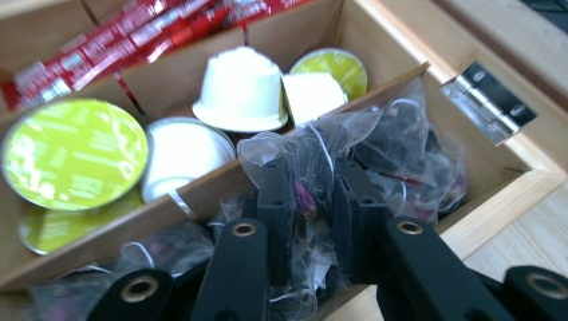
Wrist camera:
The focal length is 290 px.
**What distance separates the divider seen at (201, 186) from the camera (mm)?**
About 119 mm

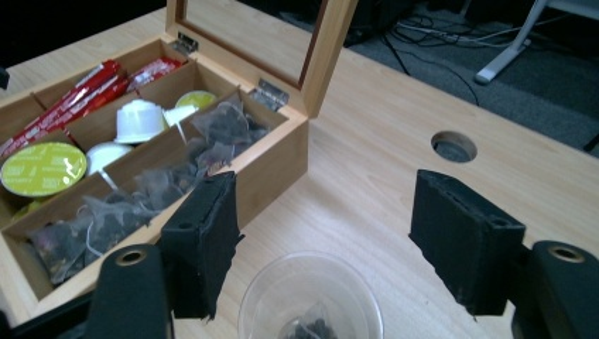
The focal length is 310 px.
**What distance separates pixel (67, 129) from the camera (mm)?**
About 263 mm

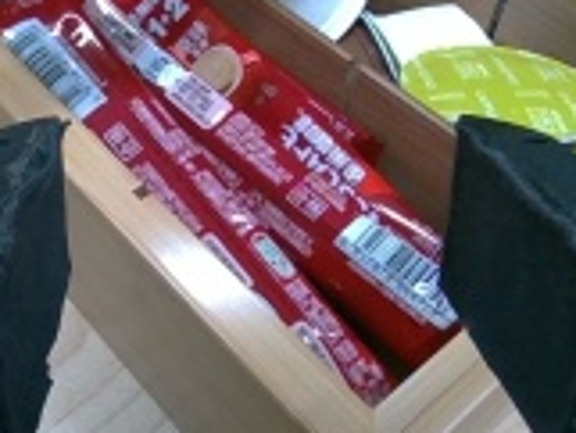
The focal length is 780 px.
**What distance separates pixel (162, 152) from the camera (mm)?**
About 193 mm

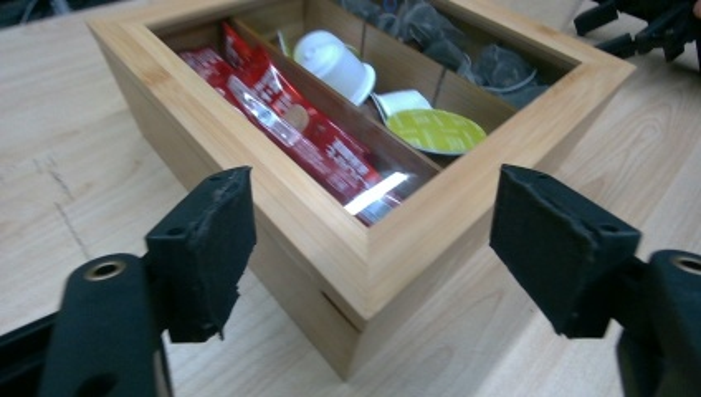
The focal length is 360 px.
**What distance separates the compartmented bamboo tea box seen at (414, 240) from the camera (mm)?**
About 134 mm

